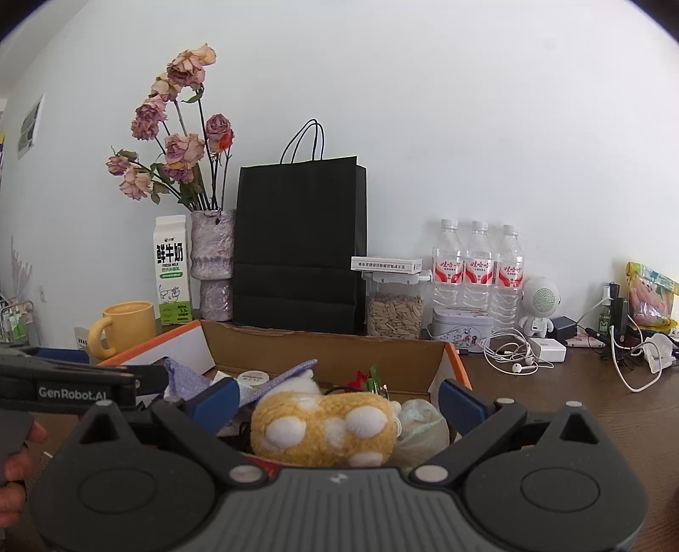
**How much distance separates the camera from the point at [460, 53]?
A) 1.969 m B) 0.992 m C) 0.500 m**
C) 0.500 m

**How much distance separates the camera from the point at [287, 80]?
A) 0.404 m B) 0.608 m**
B) 0.608 m

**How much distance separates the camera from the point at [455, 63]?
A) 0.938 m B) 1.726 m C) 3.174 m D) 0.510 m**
D) 0.510 m

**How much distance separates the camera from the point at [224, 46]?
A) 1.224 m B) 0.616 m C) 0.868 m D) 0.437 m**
B) 0.616 m

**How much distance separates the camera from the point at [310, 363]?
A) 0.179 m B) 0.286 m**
B) 0.286 m

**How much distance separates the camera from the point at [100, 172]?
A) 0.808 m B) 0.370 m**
A) 0.808 m

